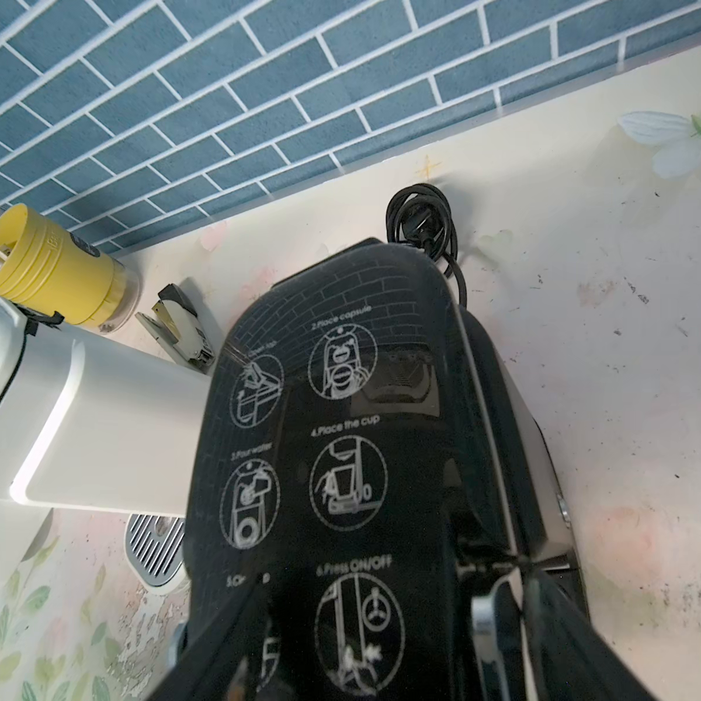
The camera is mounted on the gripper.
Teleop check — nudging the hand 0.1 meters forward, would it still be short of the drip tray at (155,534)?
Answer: Yes
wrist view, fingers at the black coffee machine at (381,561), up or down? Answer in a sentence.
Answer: Pointing the TCP at the black coffee machine at (381,561) means moving it in the image up.
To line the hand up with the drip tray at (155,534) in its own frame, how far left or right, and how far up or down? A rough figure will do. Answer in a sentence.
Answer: The in-plane displacement from the gripper axis to the drip tray at (155,534) amounts to 0.24 meters left and 0.24 meters down.
